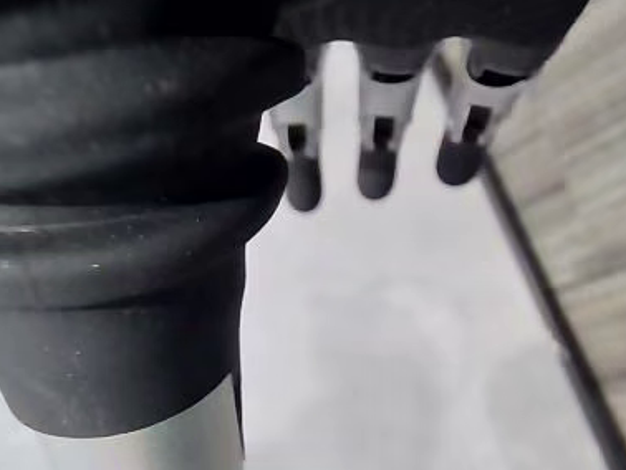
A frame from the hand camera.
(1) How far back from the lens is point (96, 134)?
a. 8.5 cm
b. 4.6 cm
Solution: b. 4.6 cm
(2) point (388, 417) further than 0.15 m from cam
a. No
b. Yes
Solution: b. Yes
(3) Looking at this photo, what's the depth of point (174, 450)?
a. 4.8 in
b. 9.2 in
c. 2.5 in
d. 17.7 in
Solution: c. 2.5 in
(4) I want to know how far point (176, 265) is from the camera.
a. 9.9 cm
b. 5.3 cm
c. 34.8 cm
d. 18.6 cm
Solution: b. 5.3 cm
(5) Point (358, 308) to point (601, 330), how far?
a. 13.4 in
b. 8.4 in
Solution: a. 13.4 in
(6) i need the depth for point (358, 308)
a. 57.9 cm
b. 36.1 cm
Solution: b. 36.1 cm
